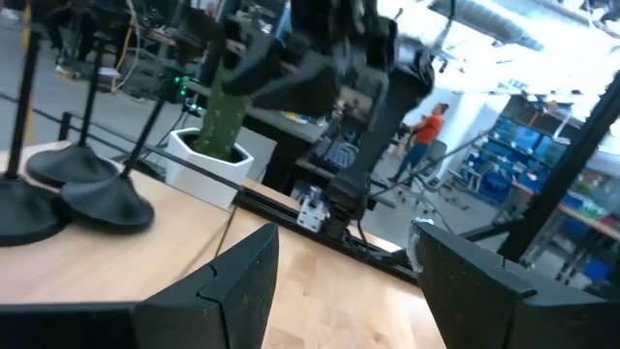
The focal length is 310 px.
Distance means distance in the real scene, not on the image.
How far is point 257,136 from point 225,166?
0.56m

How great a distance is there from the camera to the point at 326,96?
0.934 feet

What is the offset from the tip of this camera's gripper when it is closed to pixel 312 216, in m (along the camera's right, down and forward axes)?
(-0.010, 0.072, 0.630)

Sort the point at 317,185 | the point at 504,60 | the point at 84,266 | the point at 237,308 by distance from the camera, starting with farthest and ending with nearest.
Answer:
the point at 504,60 > the point at 317,185 > the point at 84,266 > the point at 237,308

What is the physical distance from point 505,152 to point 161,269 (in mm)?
5393

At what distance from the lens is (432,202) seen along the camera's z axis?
478.8 centimetres

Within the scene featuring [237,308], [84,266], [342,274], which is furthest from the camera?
[342,274]

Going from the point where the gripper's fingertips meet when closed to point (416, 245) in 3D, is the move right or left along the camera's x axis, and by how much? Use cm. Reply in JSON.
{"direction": "right", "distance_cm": 2.3}

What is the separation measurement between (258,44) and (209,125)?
0.26 metres

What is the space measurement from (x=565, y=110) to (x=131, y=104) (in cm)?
568.0

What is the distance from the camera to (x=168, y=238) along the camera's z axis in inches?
10.19

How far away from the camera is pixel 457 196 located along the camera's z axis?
4967 mm

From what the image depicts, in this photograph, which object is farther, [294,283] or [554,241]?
[554,241]

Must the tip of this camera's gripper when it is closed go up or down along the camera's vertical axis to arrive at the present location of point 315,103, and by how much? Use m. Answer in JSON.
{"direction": "up", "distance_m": 0.088}

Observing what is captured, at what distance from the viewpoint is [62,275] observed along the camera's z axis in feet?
0.61

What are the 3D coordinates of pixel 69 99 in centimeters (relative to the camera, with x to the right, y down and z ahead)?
(-235.1, -75.9, 299.8)

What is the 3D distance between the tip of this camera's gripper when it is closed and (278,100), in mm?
177

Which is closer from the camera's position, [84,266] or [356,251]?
[84,266]

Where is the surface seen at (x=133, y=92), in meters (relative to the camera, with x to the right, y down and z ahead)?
(-2.261, -1.076, 3.923)

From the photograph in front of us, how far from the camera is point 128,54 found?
404.5 cm

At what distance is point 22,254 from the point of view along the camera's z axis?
0.19m

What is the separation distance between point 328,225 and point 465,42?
4.58 metres

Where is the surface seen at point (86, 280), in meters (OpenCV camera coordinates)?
(-0.139, 0.063, 0.191)

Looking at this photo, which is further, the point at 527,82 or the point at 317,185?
the point at 527,82

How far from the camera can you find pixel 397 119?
1.981 feet

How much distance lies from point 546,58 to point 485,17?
0.95 m

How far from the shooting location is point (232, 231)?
592 mm
